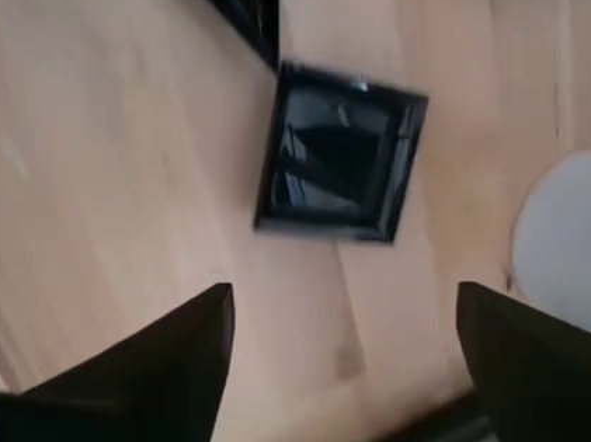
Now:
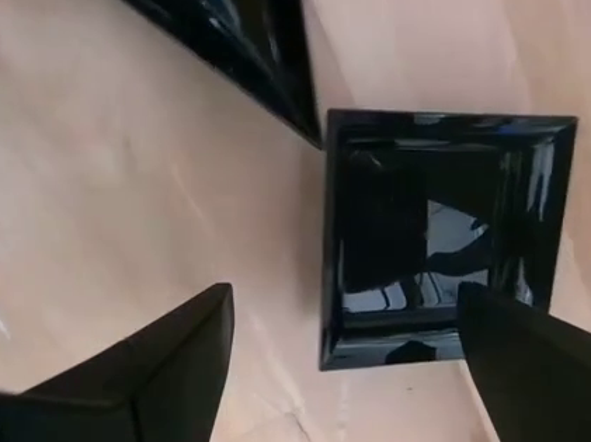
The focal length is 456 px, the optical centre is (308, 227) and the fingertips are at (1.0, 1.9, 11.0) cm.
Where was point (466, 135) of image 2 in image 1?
[362, 91]
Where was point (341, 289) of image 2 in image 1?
[271, 186]
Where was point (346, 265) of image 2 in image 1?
[277, 175]
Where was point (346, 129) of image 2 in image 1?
[290, 75]
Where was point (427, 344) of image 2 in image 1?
[320, 230]
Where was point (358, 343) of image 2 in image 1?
[277, 221]
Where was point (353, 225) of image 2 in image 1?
[284, 151]
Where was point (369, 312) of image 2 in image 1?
[286, 205]
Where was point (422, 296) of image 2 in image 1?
[319, 200]
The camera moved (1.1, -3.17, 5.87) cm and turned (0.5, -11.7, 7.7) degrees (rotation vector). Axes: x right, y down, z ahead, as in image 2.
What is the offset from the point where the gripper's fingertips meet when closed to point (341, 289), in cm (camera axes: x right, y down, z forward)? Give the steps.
Same point in image 1: (271, 186)
Lens distortion: small
Without the rotation = (271, 186) rotated by (-0.5, 11.7, -7.7) degrees = (359, 189)
Parallax in y = 189 - 289 = -100 px
Pixels from centre = 189 - 227 = -38 px
Depth = (focal length * move down - pixels from centre * move ahead) / parallax = (456 * (-3.17) - (-38) * 5.87) / (-100) = (-1445.52 - (-223.06)) / (-100) = -1222.46 / (-100) = 12.2 cm
Right of the camera = (x - centre x) * depth / focal length = (341 - 308) * 12.2 / 456 = 0.9 cm
Down from the camera = (y - centre y) * depth / focal length = (289 - 227) * 12.2 / 456 = 1.7 cm
From the fingertips = (right, down, depth) - fingertips = (0.9, 1.7, 12.2) - (1.0, 1.9, 11.0) = (-0.1, -0.2, 1.2) cm
Between the fingers? maybe
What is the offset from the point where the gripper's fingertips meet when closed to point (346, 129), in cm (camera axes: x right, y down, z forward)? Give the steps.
Same point in image 1: (290, 75)
Lens distortion: small
Without the rotation = (290, 75) rotated by (-0.5, 11.7, -7.7) degrees = (363, 76)
Parallax in y = 76 - 129 = -53 px
Pixels from centre = 76 - 227 = -151 px
Depth = (focal length * move down - pixels from centre * move ahead) / parallax = (456 * (-3.17) - (-151) * 5.87) / (-53) = (-1445.52 - (-886.37)) / (-53) = -559.15 / (-53) = 10.5 cm
Right of the camera = (x - centre x) * depth / focal length = (346 - 308) * 10.5 / 456 = 0.9 cm
Down from the camera = (y - centre y) * depth / focal length = (129 - 227) * 10.5 / 456 = -2.3 cm
From the fingertips = (right, down, depth) - fingertips = (0.9, -2.3, 10.5) - (1.0, 1.9, 11.0) = (-0.1, -4.2, -0.5) cm
Between the fingers? no
